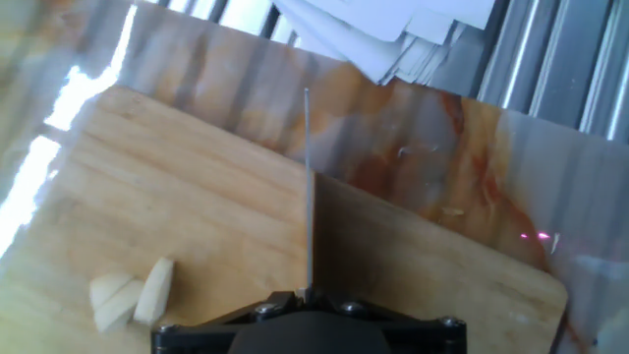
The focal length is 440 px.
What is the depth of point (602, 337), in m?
0.299
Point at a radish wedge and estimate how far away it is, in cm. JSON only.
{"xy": [153, 298], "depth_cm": 25.6}
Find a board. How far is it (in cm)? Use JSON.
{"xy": [394, 260], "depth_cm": 28.7}
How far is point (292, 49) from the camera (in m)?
0.325
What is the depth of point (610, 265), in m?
0.308
